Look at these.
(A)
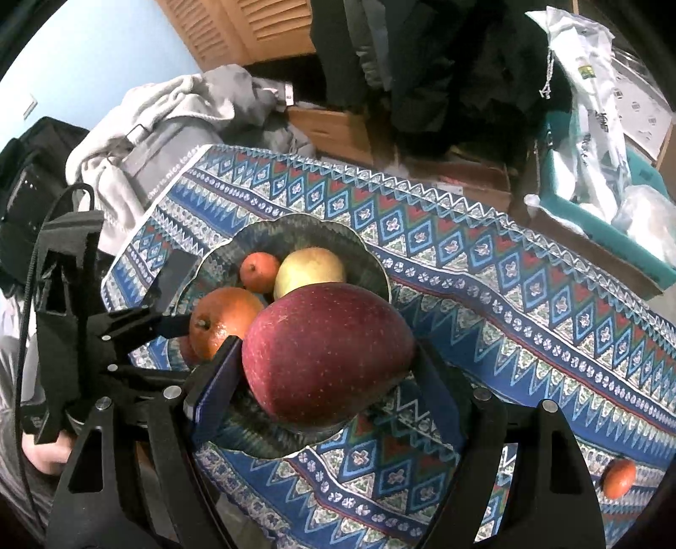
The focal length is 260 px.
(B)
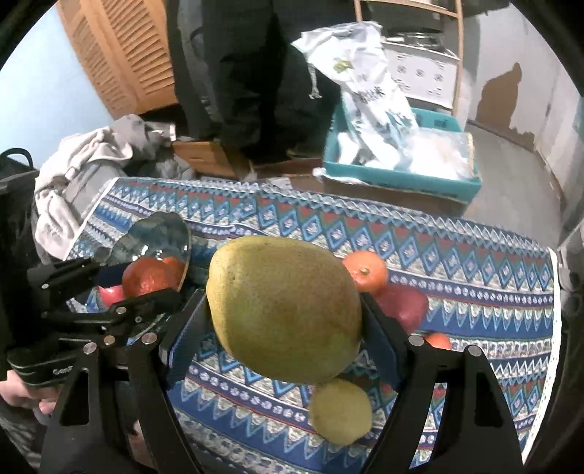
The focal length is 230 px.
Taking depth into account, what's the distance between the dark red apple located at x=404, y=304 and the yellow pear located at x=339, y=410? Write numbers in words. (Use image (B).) Twelve centimetres
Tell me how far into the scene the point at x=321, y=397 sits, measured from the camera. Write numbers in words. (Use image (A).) Nine centimetres
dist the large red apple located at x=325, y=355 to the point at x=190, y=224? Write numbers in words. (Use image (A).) Forty centimetres
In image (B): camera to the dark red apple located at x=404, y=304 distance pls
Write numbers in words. Twenty centimetres
